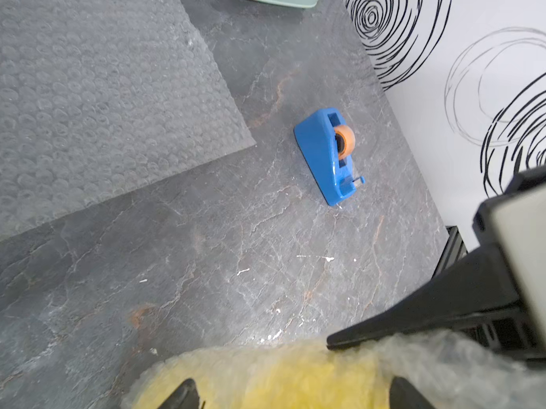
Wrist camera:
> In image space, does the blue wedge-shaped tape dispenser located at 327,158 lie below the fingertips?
No
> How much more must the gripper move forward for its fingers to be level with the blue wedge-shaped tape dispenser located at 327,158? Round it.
30 cm
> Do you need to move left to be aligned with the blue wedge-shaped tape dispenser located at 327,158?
No
